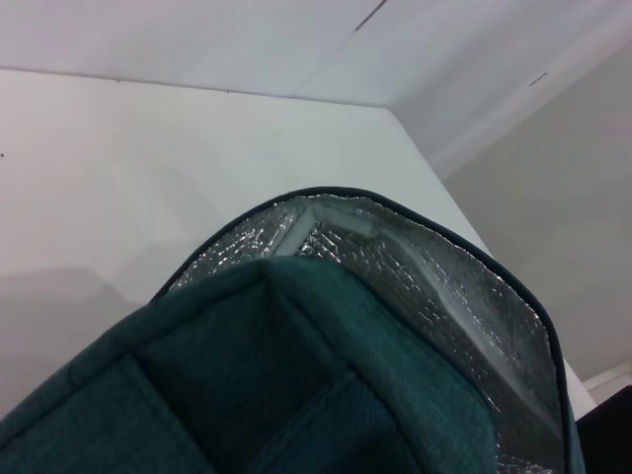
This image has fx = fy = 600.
- sensor-to-point (262, 192) distance: 53.2cm
- extra camera distance point (624, 318) compared to point (205, 178): 96.3cm
- farther object (point (130, 285) | point (581, 44)): Point (581, 44)
- nearer item, point (80, 160) vs point (589, 252): Point (80, 160)
- Distance (point (589, 252), point (80, 160)): 132.1cm
